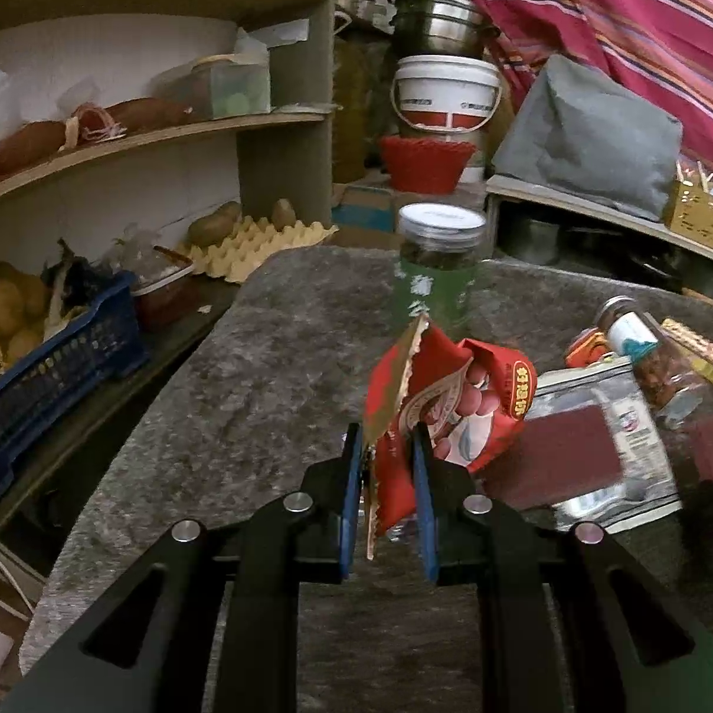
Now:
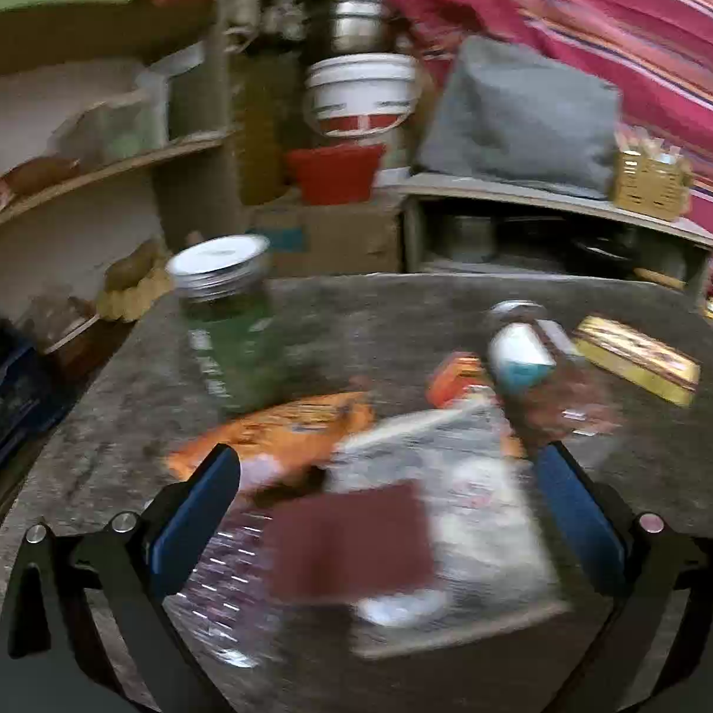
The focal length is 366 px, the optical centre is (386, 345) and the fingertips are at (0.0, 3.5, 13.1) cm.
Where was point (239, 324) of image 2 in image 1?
[457, 277]
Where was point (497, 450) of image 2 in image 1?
[636, 394]
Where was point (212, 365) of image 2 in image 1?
[425, 311]
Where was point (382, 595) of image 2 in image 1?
[585, 490]
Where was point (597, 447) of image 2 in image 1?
[688, 403]
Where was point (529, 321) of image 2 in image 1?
[633, 311]
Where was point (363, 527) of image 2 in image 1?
[573, 437]
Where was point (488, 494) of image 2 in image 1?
[637, 422]
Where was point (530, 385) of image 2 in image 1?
[644, 356]
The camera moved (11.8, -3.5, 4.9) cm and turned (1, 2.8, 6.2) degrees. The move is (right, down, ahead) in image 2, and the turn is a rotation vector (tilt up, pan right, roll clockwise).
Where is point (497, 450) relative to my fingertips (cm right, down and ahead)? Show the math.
Same point in image 1: (636, 394)
Lens distortion: too large to triangulate
Estimated depth ≈ 18.0 cm
Right of the camera ≈ 5.8 cm
Down from the camera ≈ 5.5 cm
Offset = (right, down, depth) - fingertips = (5.8, 5.5, 18.0) - (0.0, 3.5, 13.1) = (5.8, 2.0, 4.9) cm
Between the fingers? no
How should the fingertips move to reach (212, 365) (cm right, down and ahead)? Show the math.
Same point in image 1: (425, 311)
Lens distortion: too large to triangulate
Estimated depth ≈ 20.7 cm
Right of the camera ≈ -10.8 cm
Down from the camera ≈ 1.3 cm
Offset = (right, down, depth) - fingertips = (-10.8, 1.3, 20.7) - (0.0, 3.5, 13.1) = (-10.8, -2.2, 7.6) cm
Between the fingers? no
